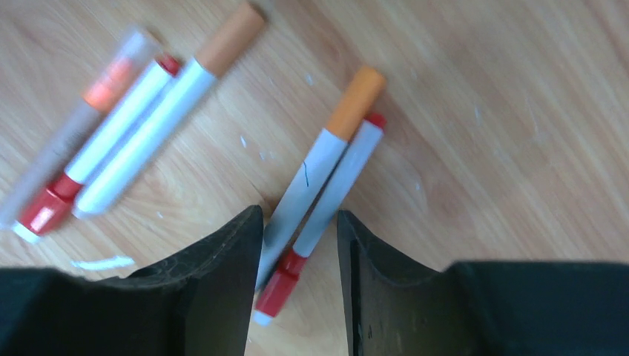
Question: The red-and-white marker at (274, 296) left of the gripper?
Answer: yes

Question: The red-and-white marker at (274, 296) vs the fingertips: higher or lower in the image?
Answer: lower

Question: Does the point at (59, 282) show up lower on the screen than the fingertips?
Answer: yes

